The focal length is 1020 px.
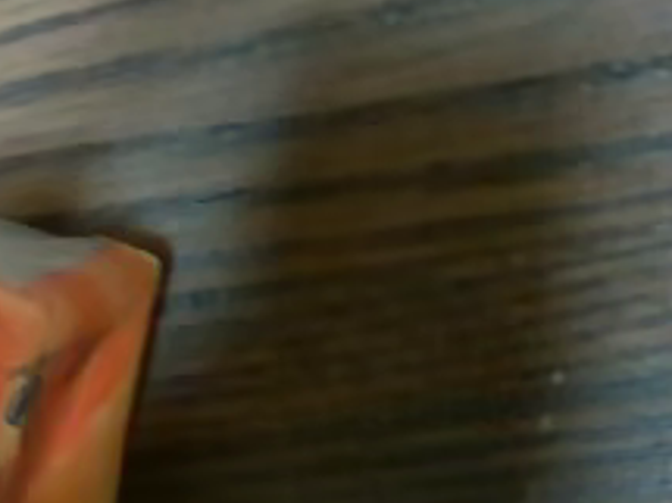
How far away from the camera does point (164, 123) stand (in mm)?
92

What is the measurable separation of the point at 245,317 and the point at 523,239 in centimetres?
2.5

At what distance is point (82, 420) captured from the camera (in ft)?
0.286

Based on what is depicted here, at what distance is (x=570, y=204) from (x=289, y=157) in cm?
2.4

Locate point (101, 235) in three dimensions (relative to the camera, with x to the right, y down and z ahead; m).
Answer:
(-0.022, -0.002, 0.094)

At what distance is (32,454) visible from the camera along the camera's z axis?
0.270ft

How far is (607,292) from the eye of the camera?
3.67 inches

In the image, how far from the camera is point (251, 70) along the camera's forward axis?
9.1cm

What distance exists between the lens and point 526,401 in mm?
95

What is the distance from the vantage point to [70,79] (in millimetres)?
92

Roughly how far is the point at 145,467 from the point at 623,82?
0.054 meters

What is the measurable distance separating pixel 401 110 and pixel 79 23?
3.0cm

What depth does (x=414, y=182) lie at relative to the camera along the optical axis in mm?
92

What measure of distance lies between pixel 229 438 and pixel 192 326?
1.2 centimetres

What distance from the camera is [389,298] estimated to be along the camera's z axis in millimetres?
94

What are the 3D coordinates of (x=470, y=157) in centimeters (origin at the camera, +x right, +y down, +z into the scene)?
(1.1, -0.8, 9.2)

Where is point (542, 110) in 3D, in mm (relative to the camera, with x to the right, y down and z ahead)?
(16, -12, 91)
